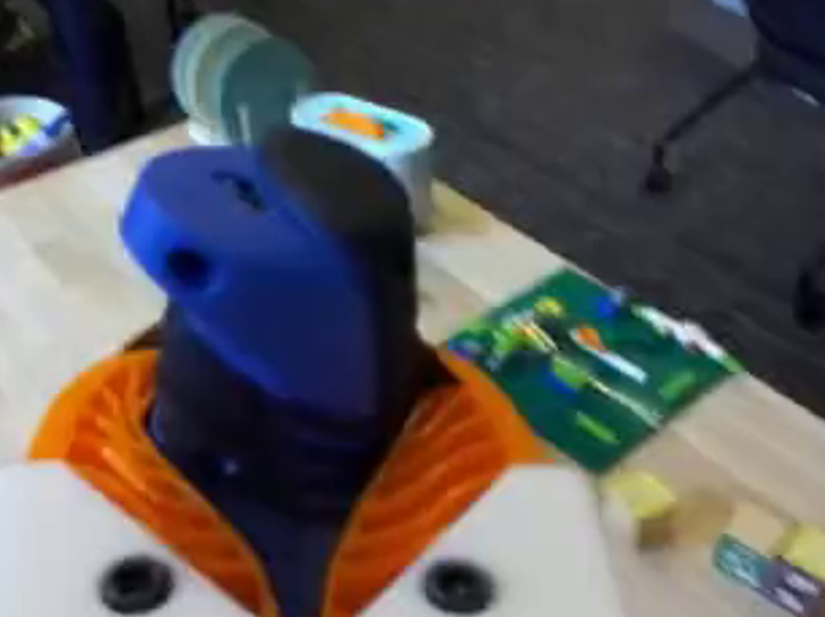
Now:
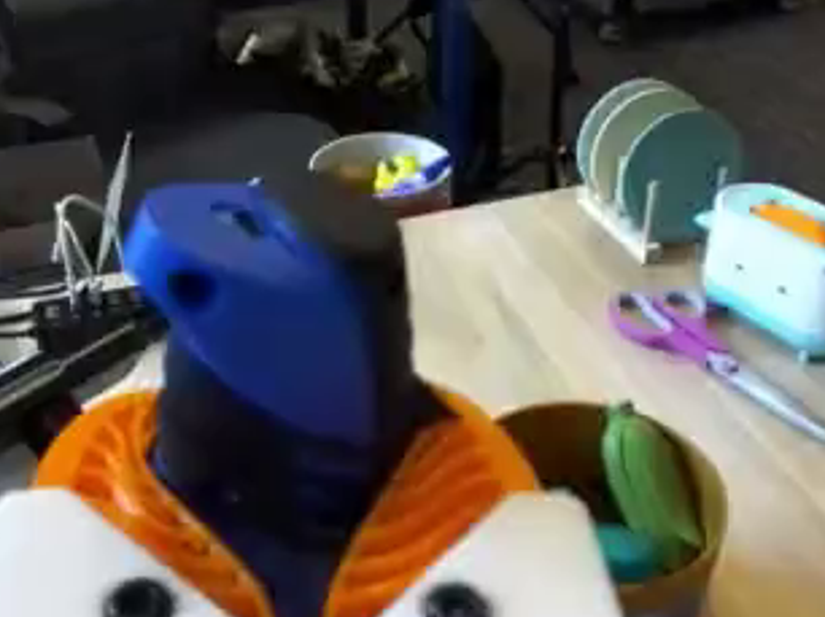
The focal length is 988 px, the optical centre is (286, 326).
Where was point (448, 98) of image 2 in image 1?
[74, 53]
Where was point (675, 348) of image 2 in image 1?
hidden
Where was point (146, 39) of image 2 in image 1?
out of view
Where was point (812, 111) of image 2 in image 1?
[406, 21]
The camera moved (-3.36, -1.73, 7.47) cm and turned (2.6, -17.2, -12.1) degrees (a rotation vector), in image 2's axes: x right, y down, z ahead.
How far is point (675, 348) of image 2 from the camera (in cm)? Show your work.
Same point in image 1: hidden, so can't triangulate
Depth by eye: about 77.1 cm
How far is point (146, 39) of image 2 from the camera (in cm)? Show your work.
Same point in image 1: out of view, so can't triangulate
Depth by eye: about 170.9 cm
